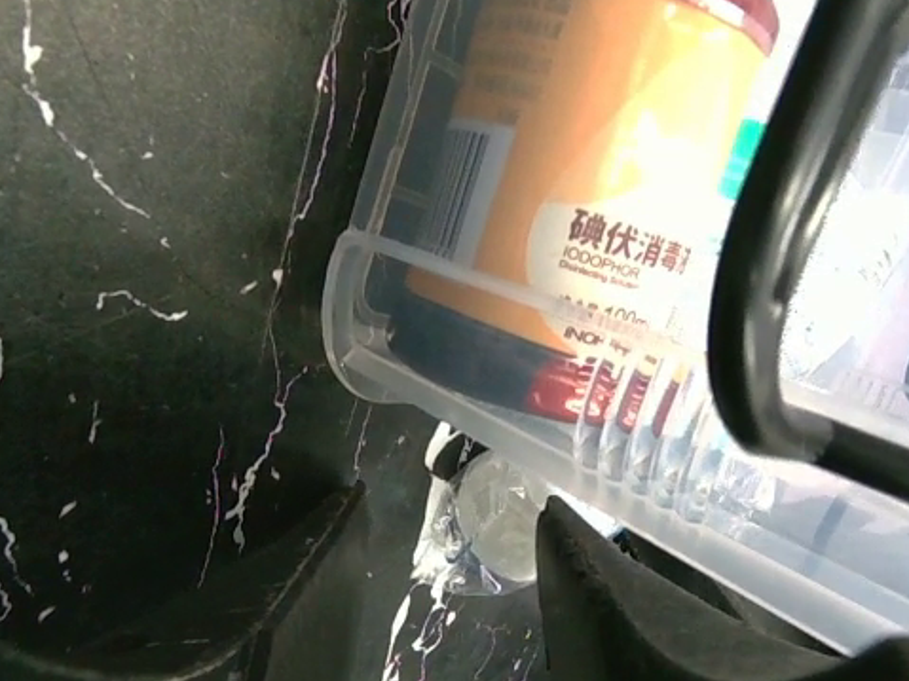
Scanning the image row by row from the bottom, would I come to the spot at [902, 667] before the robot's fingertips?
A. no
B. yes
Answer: B
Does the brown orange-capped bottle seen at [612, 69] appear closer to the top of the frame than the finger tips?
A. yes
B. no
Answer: A
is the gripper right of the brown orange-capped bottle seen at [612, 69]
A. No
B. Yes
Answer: A
